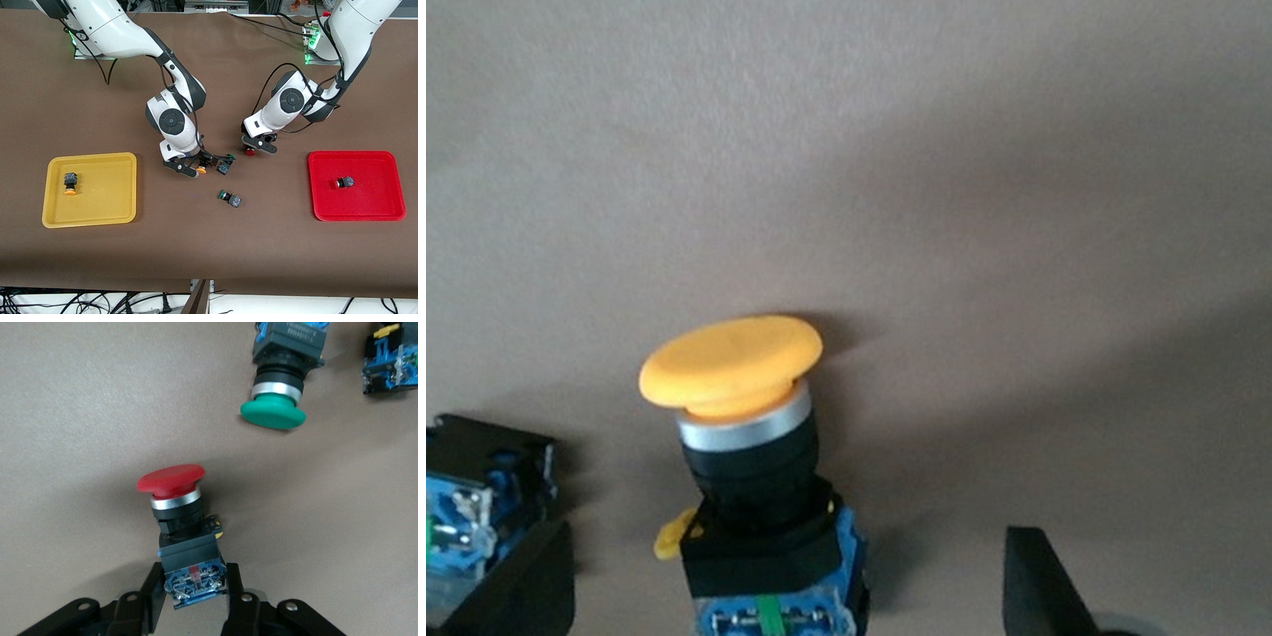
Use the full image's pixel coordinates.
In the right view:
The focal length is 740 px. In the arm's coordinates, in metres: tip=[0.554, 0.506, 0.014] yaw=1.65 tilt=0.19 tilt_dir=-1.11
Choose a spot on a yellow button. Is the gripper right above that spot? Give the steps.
Yellow button: at (747, 490)
Going straight down, the gripper lands at: (796, 542)
Offset right in the image ≈ -0.007 m
Offset up in the image ≈ 0.019 m
Image right, in the arm's axes = (cos(yaw), sin(yaw)) = (cos(1.65), sin(1.65)) = (-0.079, 0.997)
Image up, in the arm's axes = (-sin(yaw), cos(yaw)) = (-0.997, -0.079)
Move = offset right × image right + offset up × image up = -0.007 × (-0.079, 0.997) + 0.019 × (-0.997, -0.079) = (-0.018, -0.008) m
Target = tip + move = (0.554, 0.506) + (-0.018, -0.008) = (0.536, 0.498) m
Length of the move = √((-0.018)² + (-0.008)²) = 0.01970 m
Lined up (within 0.02 m)? 0.01970 < 0.02, so yes
